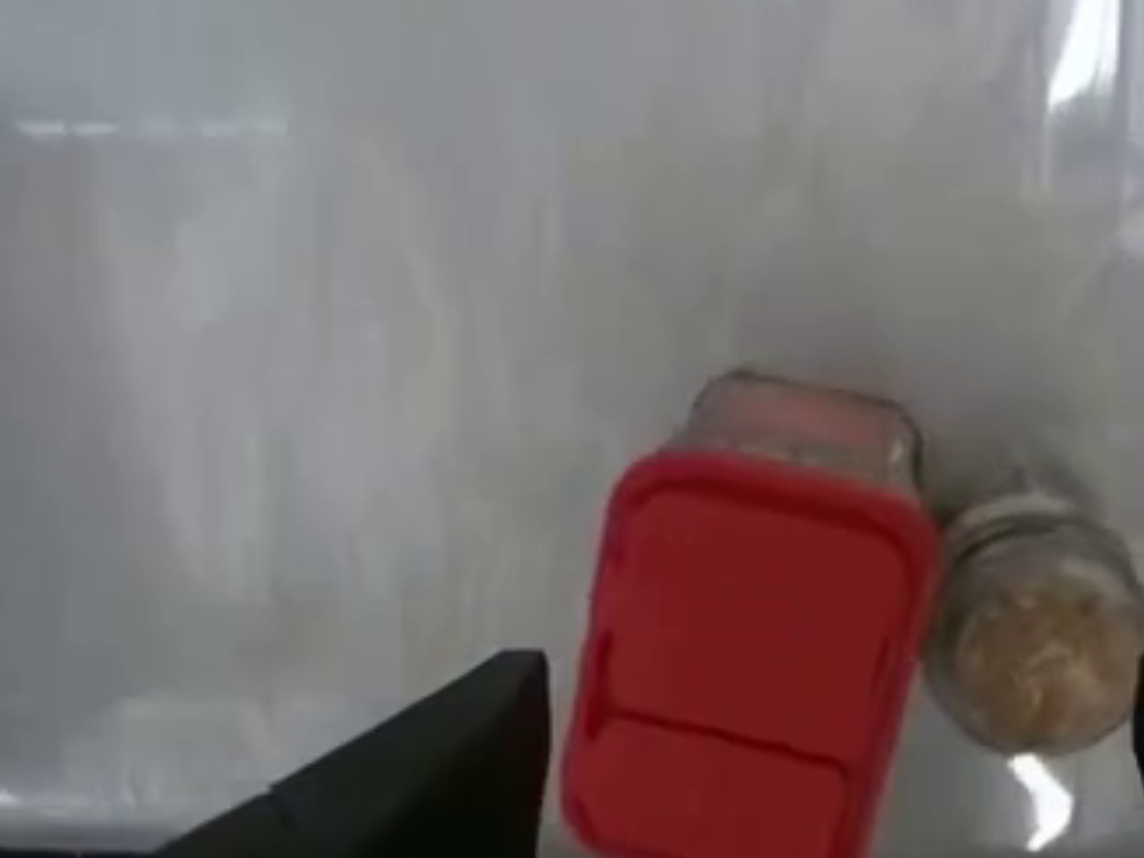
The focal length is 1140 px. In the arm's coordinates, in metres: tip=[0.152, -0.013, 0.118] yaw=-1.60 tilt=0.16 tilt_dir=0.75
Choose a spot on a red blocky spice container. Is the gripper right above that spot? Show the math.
Red blocky spice container: pixel (743, 670)
Going straight down, the gripper lands at: (857, 589)
Offset right in the picture ≈ -0.014 m
Offset up in the picture ≈ -0.011 m
Picture right, in the arm's axes = (cos(yaw), sin(yaw)) = (cos(-1.60), sin(-1.60)) = (-0.029, -1.000)
Picture up, in the arm's axes = (-sin(yaw), cos(yaw)) = (1.000, -0.029)
Move = offset right × picture right + offset up × picture up = -0.014 × (-0.029, -1.000) + (-0.011) × (1.000, -0.029) = (-0.011, 0.014) m
New position = tip + move = (0.152, -0.013) + (-0.011, 0.014) = (0.141, 0.001) m
Length of the move = √((-0.011)² + 0.014²) = 0.018 m
Lined up (within 0.02 m)? 0.018 < 0.02, so yes
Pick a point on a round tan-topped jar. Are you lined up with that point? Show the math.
Round tan-topped jar: pixel (1037, 618)
Going straight down, the gripper lands at: (857, 589)
Offset right in the picture ≈ 0.028 m
Offset up in the picture ≈ -0.016 m
Picture right, in the arm's axes = (cos(yaw), sin(yaw)) = (cos(-1.60), sin(-1.60)) = (-0.029, -1.000)
Picture up, in the arm's axes = (-sin(yaw), cos(yaw)) = (1.000, -0.029)
Move = offset right × picture right + offset up × picture up = 0.028 × (-0.029, -1.000) + (-0.016) × (1.000, -0.029) = (-0.017, -0.028) m
New position = tip + move = (0.152, -0.013) + (-0.017, -0.028) = (0.135, -0.041) m
Length of the move = √((-0.017)² + (-0.028)²) = 0.033 m
Lined up (within 0.02 m)? 0.033 ≥ 0.02, so no
